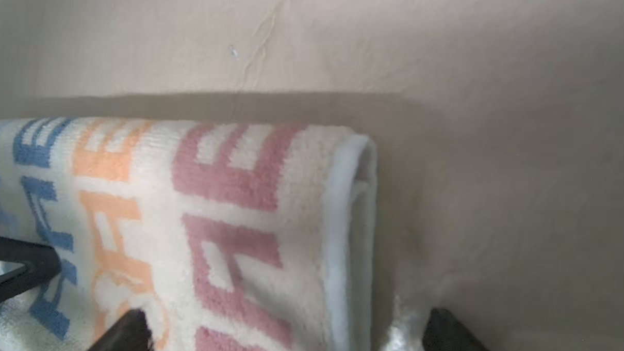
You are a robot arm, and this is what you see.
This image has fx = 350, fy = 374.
Query: wrist cam says up or down from the tool axis for the towel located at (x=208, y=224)?
Result: Up.
Query: Should the hand be moved left or right to match up with the towel?
Result: Left.
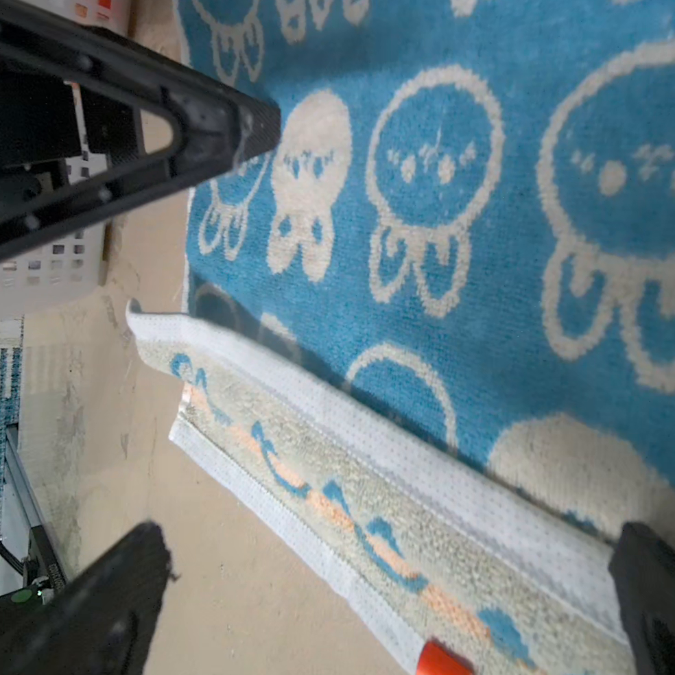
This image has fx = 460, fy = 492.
Query: wrist cam says up or down from the tool axis for the red tag located at (x=441, y=672)?
Result: Down.
Query: Should the hand be moved left or right to match up with the red tag located at (x=441, y=672)?
Result: Right.
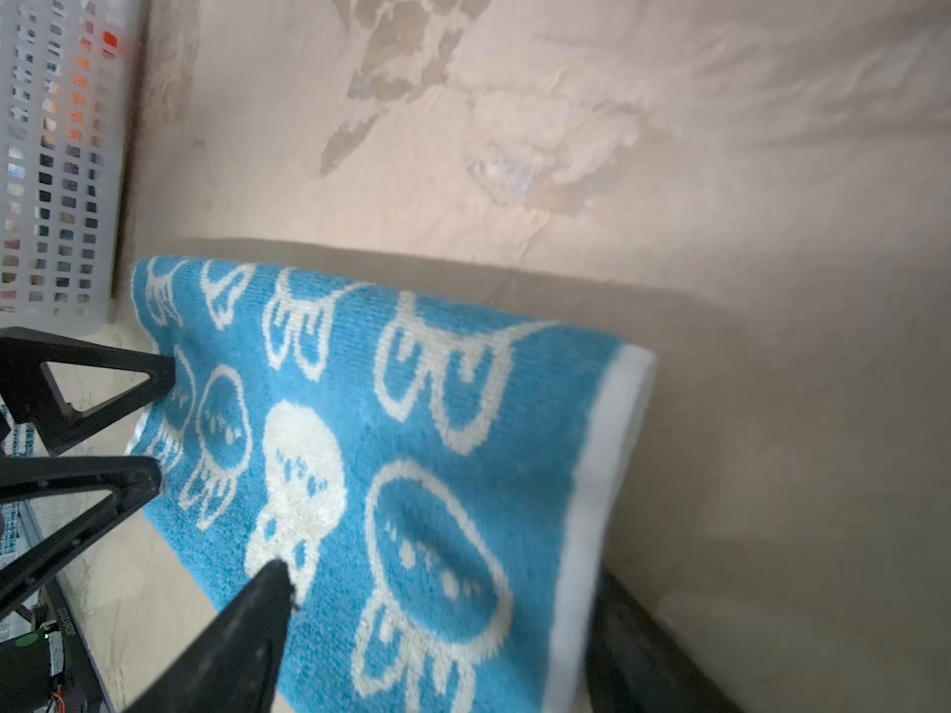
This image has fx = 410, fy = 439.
Query: wrist cam says up or down from the tool axis for the towel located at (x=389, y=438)?
Result: Up.
Query: Should the hand be moved left or right to match up with the towel?
Result: Left.
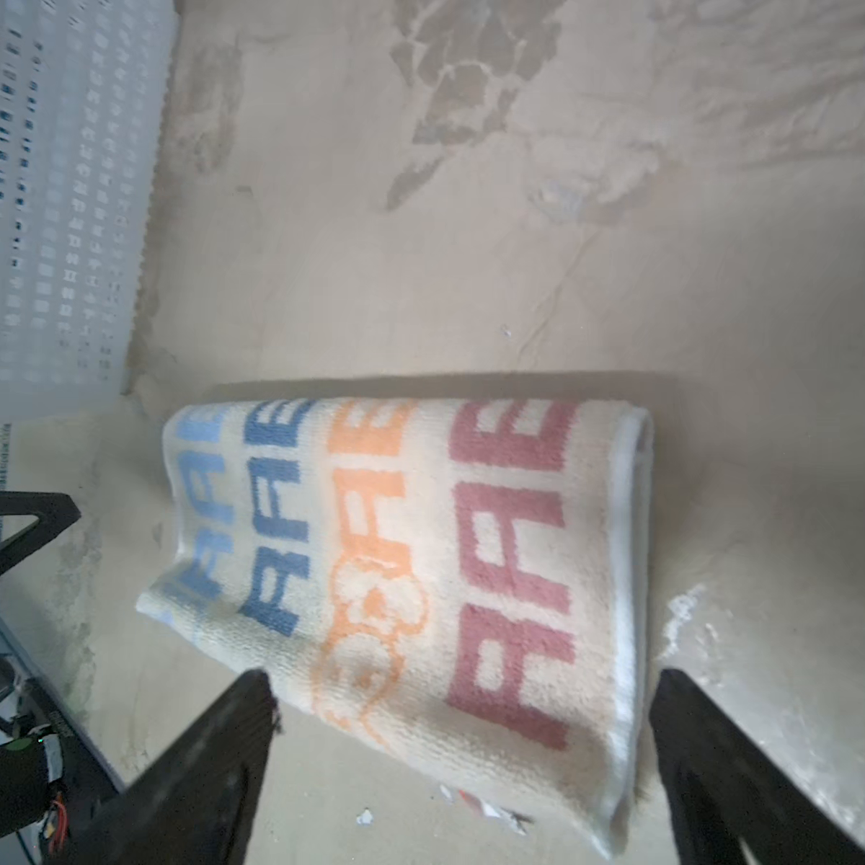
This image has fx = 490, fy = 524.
Query: wrist cam says up or down from the tool axis for the white basket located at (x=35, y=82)?
Result: Up.
Query: Should the hand be moved left or right to match up with the white basket?
Result: Left.
